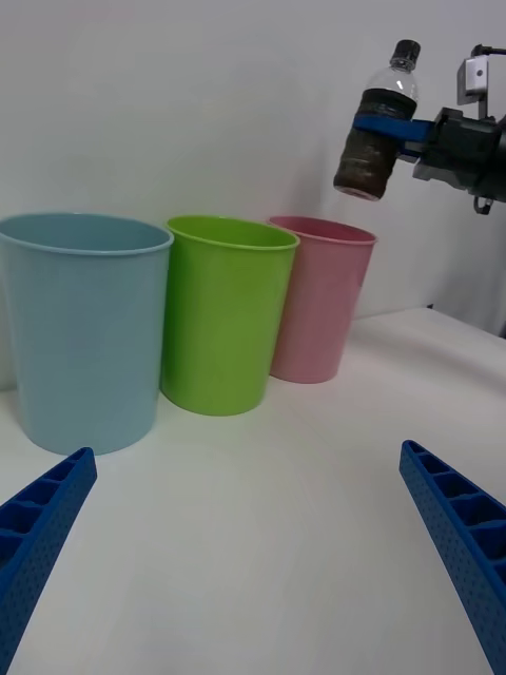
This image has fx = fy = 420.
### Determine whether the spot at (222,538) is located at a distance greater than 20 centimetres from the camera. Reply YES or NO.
YES

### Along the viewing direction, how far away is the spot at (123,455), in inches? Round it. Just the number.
17

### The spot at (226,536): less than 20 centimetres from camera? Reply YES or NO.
NO

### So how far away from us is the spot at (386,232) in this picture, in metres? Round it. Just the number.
0.83

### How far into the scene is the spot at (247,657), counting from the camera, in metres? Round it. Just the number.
0.26

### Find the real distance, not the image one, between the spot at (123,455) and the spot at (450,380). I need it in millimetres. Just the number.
510

